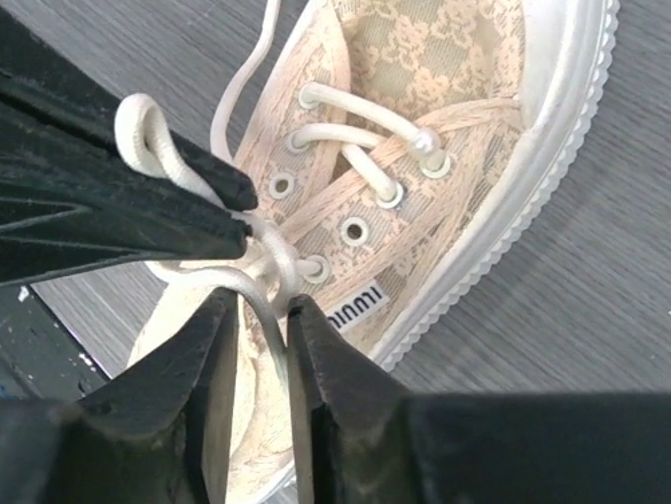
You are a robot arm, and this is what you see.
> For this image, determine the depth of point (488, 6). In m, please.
about 0.165 meters
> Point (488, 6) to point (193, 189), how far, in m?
about 0.100 meters
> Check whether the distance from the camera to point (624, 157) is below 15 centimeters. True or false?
false
